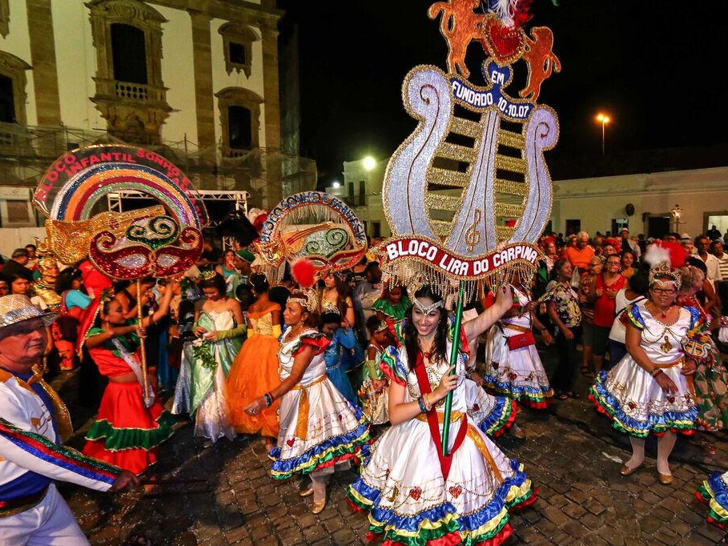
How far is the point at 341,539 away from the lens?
143 inches

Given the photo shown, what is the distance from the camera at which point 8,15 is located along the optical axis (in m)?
17.9

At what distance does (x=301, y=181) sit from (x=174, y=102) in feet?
20.9

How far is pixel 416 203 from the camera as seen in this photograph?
2681 millimetres

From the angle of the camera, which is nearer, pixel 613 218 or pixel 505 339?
pixel 505 339

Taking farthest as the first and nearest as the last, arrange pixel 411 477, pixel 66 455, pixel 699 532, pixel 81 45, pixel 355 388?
pixel 81 45
pixel 355 388
pixel 699 532
pixel 411 477
pixel 66 455

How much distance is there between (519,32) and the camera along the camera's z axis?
305 cm

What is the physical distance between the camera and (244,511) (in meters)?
4.09

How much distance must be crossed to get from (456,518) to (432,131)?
241cm

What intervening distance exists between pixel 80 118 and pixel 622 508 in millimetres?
22057

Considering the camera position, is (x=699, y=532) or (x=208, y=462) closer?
(x=699, y=532)

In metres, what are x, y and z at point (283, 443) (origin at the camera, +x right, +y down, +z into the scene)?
(-0.69, 1.49, 4.02)

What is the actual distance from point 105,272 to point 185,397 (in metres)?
2.13

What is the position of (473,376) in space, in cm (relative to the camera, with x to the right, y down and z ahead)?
(109, 103, 445)

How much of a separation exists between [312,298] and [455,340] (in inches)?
75.0

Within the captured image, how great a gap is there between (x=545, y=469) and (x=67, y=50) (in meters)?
22.6

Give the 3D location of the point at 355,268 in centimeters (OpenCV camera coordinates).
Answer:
(-14, -8, 855)

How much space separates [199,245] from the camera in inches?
208

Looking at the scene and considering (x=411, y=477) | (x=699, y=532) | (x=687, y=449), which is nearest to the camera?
(x=411, y=477)

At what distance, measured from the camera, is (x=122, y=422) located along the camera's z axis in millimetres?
4682

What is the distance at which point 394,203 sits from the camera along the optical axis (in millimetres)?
2617

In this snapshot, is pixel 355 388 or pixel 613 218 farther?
pixel 613 218

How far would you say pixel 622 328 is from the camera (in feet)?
17.7
